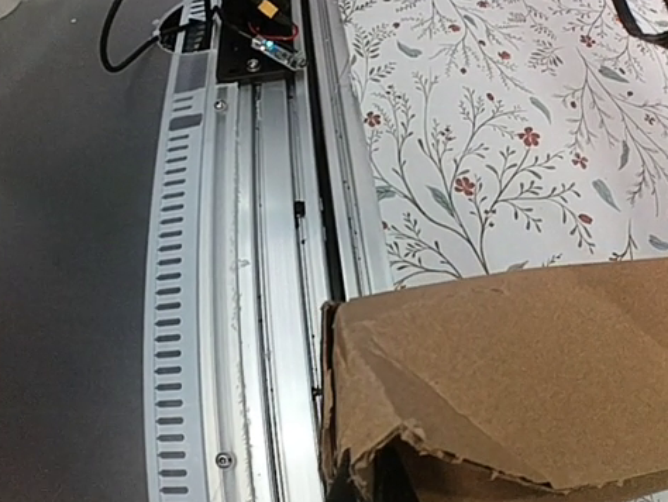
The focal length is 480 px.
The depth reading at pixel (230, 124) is 14.8 inches.
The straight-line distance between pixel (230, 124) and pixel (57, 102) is 7.9 inches.
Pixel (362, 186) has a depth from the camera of 13.6 inches.
